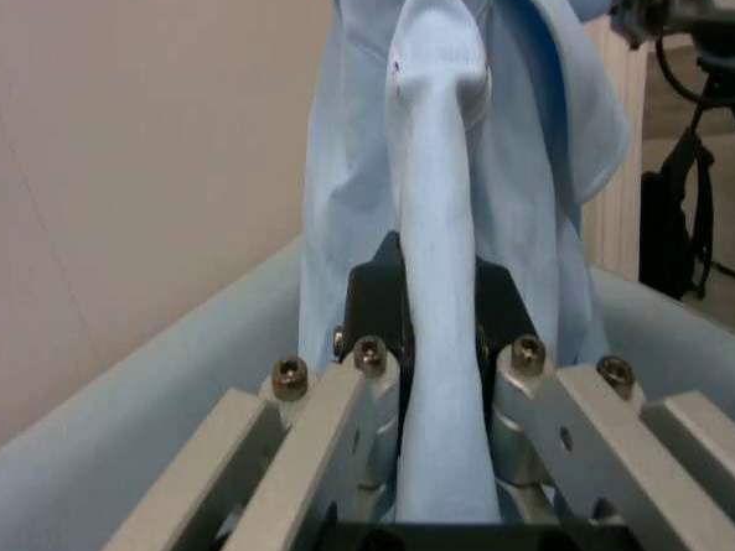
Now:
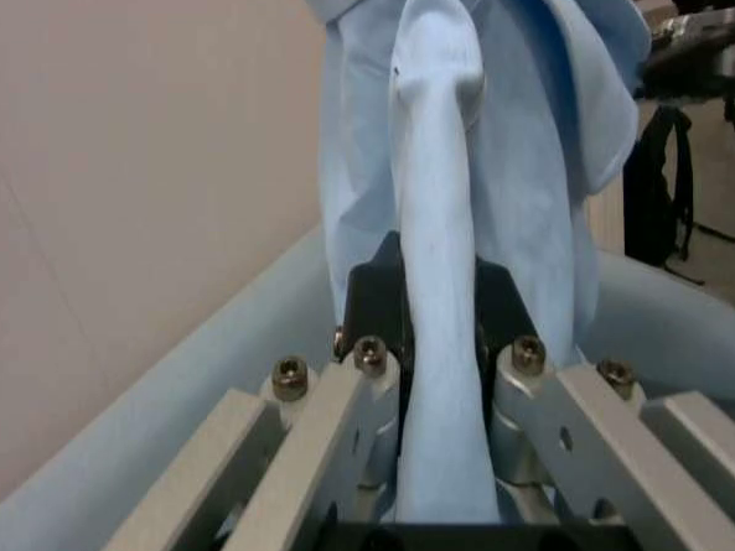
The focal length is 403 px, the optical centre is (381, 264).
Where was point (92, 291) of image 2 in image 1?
[87, 261]
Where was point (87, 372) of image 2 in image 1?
[77, 342]
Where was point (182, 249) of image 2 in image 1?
[183, 230]
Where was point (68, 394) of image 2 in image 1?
[56, 362]
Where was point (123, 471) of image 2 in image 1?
[103, 446]
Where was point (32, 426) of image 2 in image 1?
[17, 391]
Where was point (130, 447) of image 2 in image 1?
[113, 423]
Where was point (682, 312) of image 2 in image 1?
[697, 345]
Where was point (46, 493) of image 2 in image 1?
[22, 460]
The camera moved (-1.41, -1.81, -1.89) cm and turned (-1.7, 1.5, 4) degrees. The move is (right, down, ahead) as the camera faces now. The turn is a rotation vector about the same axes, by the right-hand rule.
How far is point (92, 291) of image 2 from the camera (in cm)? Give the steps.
Same point in image 1: (87, 261)
Lens distortion: small
Without the rotation = (87, 261) rotated by (1.7, -1.5, -4) degrees = (71, 270)
Parallax in x = 71 - 92 = -21 px
Pixels from centre = 71 - 381 = -310 px
Depth = (focal length × move right - pixels from centre × move ahead) / parallax = (403 × (-1.41) - (-310) × (-1.89)) / (-21) = (-568.23 - 585.9) / (-21) = -1154.13 / (-21) = 55.0 cm
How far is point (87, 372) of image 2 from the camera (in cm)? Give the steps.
Same point in image 1: (77, 342)
Lens distortion: small, but non-square pixels can throw off triangulation
Depth ≈ 54.7 cm
